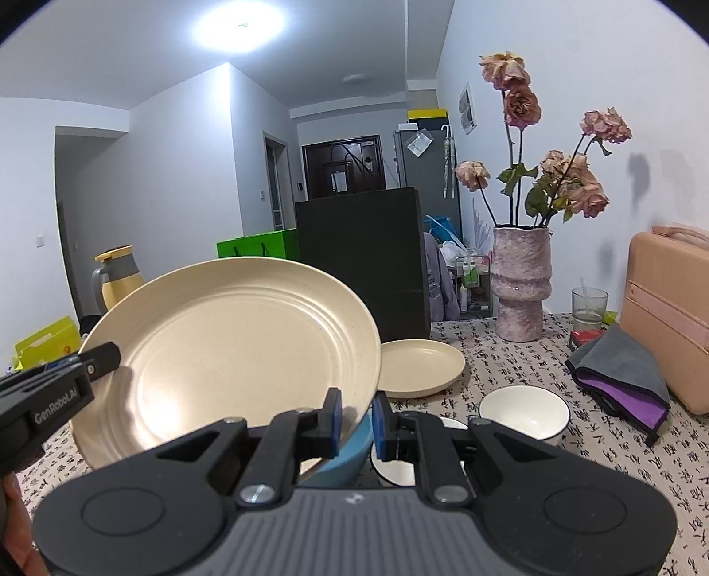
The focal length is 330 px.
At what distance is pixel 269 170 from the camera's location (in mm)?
3695

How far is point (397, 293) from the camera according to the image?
2.175 ft

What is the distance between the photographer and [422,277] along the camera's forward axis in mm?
637

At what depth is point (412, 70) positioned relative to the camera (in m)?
2.914

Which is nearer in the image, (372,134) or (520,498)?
(520,498)

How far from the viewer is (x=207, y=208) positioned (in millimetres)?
2910

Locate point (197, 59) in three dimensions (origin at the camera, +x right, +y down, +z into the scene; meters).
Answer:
(-1.489, -2.445, 2.110)

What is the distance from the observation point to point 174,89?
2491 millimetres

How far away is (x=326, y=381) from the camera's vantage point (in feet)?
0.554

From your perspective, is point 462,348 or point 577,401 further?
point 462,348

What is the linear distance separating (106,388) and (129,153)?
4026mm

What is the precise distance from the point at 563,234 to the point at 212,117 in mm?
3191

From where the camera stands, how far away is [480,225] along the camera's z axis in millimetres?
2338

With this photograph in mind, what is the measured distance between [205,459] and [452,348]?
23.49 inches

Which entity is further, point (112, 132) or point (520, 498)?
point (112, 132)

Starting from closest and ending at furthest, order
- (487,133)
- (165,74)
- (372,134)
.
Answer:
(487,133)
(165,74)
(372,134)

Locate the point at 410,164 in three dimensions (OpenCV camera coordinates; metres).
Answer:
(0.559, -1.565, 3.049)

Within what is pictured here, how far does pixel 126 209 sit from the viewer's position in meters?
2.938

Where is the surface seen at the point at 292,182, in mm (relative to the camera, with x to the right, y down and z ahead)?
(-909, -1967, 4410)

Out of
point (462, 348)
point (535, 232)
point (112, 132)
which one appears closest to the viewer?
point (535, 232)

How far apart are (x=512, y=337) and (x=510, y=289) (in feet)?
0.362

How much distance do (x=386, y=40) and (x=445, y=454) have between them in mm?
3605

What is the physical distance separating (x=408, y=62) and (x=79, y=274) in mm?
4775
